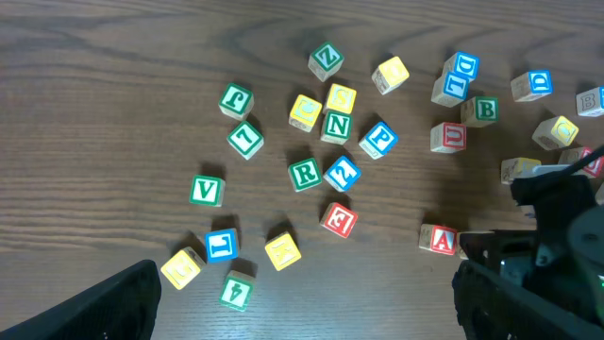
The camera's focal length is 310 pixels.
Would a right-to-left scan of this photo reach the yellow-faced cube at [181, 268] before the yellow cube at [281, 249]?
No.
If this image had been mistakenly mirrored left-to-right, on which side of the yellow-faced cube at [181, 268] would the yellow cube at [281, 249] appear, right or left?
Left.
